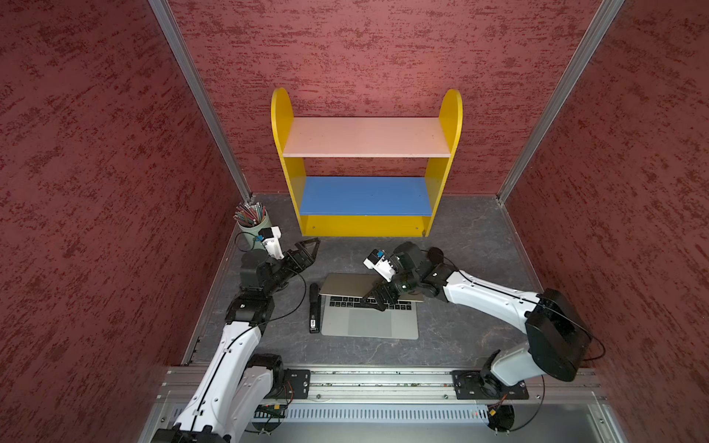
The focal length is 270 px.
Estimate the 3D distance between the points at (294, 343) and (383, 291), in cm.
34.8
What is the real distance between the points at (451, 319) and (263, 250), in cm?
64.1
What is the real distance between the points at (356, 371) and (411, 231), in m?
0.544
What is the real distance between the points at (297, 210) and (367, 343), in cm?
50.7
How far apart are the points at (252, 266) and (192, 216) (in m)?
0.479
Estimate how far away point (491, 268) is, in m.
1.001
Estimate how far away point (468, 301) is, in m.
0.566
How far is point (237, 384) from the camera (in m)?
0.482
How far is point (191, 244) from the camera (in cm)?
86.6
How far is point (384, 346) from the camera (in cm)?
82.5
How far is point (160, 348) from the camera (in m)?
0.746
